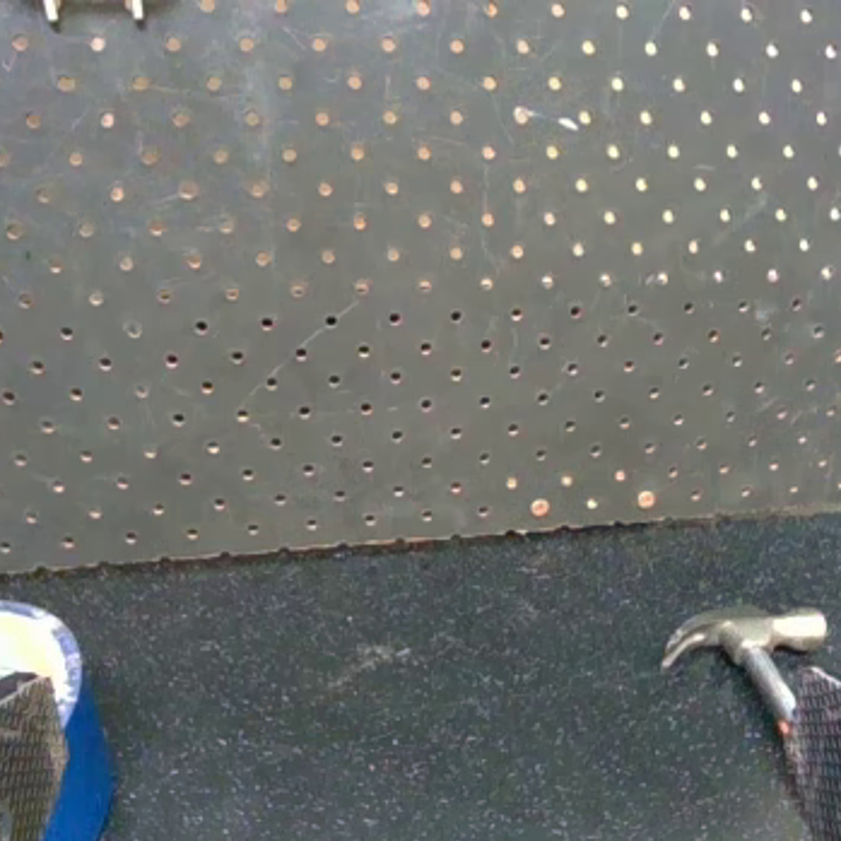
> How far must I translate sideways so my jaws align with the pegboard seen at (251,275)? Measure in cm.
Left by 7.2 cm.
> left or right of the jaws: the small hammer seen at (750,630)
Right.
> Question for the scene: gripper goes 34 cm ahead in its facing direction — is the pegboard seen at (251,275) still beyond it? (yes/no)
No.
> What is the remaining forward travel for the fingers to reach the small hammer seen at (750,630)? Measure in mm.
Approx. 158 mm.
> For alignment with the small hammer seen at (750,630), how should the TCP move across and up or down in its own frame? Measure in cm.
Right by 12.0 cm and down by 13.1 cm.
